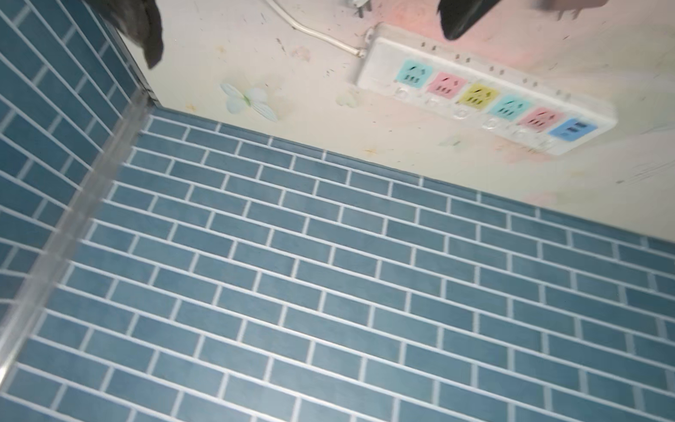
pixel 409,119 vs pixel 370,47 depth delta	0.132 m
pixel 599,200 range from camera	0.580 m
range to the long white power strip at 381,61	0.356 m
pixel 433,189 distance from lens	0.654 m
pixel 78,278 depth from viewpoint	0.494 m
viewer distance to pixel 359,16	0.342 m
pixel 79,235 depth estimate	0.510 m
